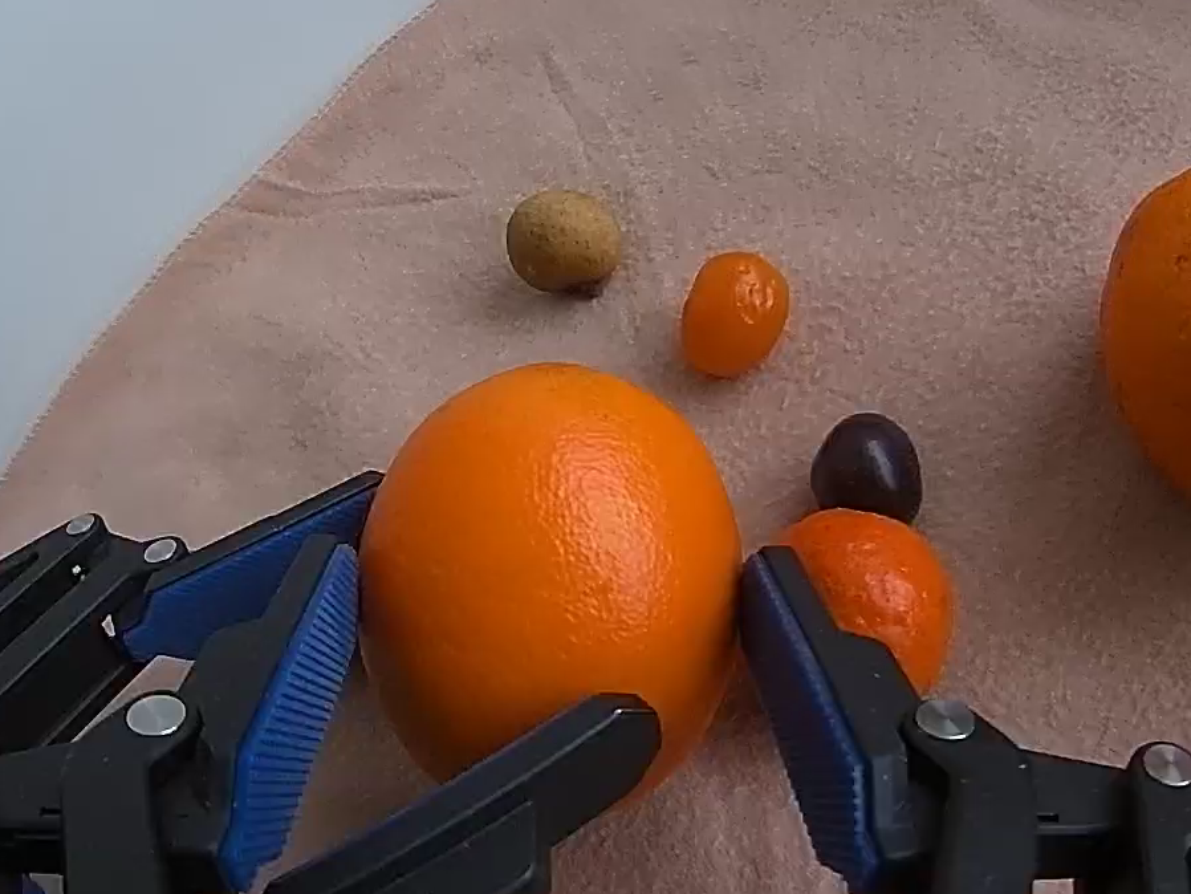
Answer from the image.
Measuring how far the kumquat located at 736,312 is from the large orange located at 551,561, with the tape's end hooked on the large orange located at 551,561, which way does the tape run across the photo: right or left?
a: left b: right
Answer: b
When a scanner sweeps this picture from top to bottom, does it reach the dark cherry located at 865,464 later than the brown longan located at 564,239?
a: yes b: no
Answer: a
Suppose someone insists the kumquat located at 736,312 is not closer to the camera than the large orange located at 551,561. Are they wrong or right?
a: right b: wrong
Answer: a
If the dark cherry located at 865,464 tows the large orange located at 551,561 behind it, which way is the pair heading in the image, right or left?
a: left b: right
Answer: b
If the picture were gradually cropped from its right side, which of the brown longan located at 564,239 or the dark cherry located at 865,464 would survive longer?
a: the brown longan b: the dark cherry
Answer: a
